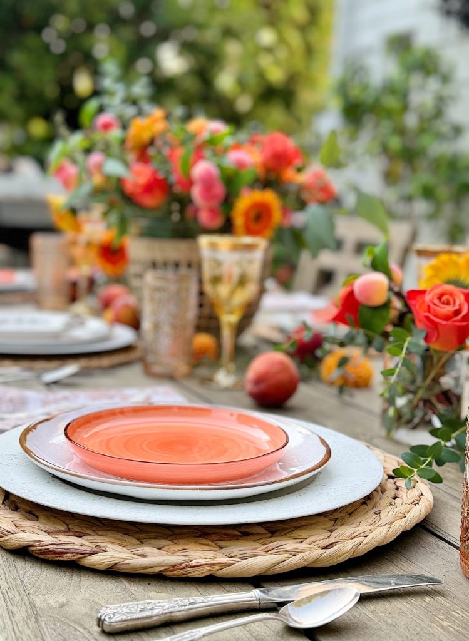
the wicker vase @ (181, 260) z-depth	5.5 feet
closer: the glass tumbler @ (168, 320) or the silver knife	The silver knife
the textured drinking glass @ (231, 288) z distance from camera	4.9 feet
the white salad plate @ (81, 475) distance from the glass tumbler @ (168, 320)	2.0 feet
depth to the orange dinner plate @ (176, 444)	3.3 feet
shallower of the white salad plate @ (81, 475) and the point at (361, 290)	The white salad plate @ (81, 475)
viewer distance to the point at (185, 372)	5.0 feet
